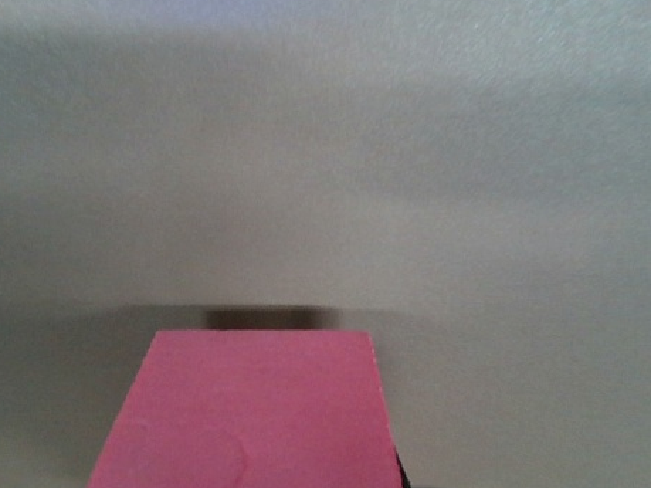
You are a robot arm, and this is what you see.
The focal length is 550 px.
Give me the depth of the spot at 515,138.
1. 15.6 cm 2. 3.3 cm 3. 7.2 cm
1
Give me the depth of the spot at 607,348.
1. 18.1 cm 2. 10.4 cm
1
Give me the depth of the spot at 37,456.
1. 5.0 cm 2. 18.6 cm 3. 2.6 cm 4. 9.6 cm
2
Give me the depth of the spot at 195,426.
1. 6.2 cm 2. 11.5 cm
2
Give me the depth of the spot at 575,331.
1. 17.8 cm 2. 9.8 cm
1
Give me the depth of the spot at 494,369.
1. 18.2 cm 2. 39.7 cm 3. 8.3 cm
1
